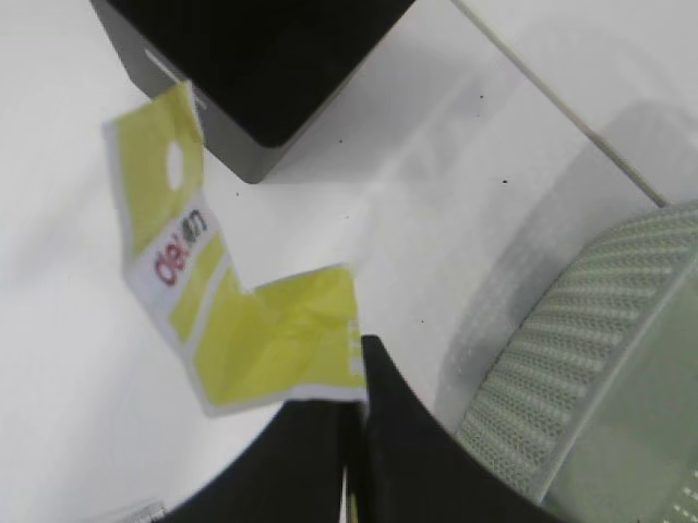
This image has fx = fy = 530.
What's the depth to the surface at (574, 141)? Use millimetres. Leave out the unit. 290
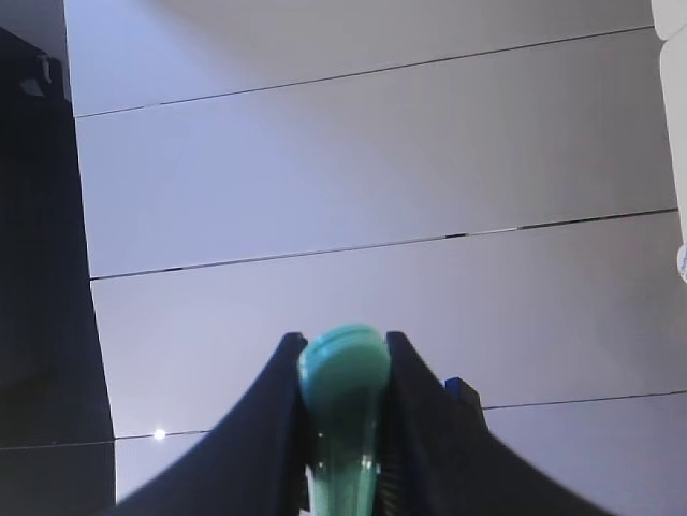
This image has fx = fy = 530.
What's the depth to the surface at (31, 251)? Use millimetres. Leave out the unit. 2817
